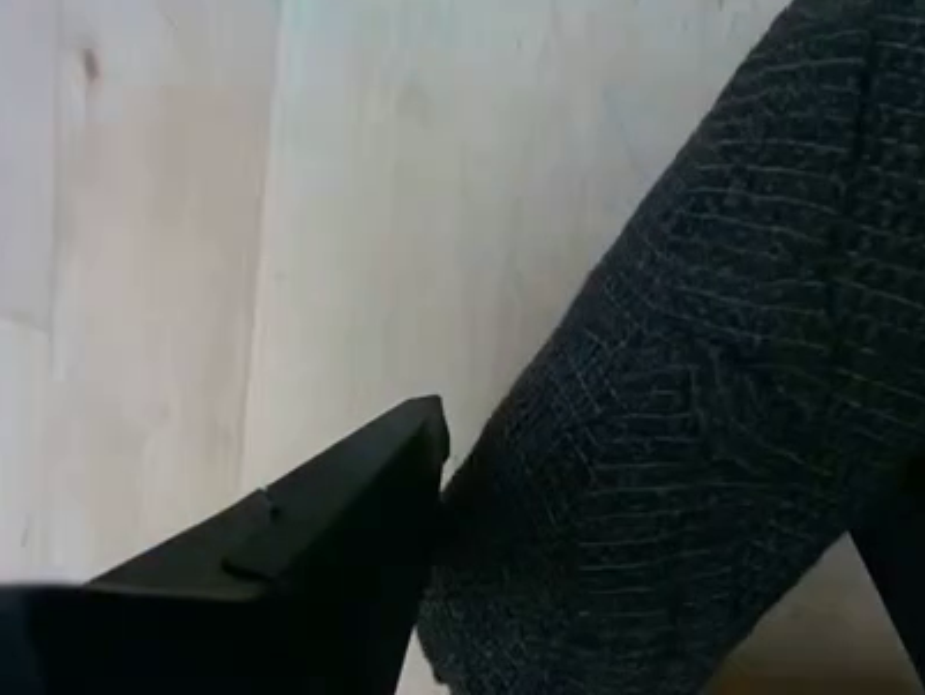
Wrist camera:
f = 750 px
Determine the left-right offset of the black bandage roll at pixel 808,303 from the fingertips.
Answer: Should be 1.2 cm right.
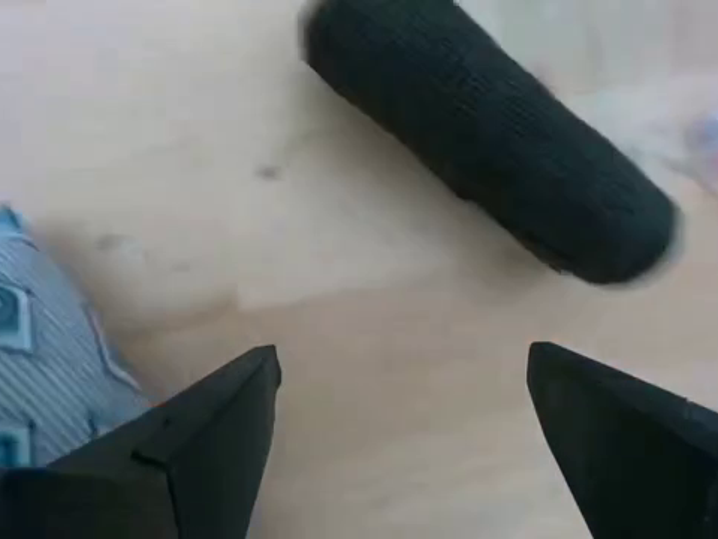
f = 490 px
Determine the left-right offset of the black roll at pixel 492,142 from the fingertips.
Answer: Should be 2.1 cm right.
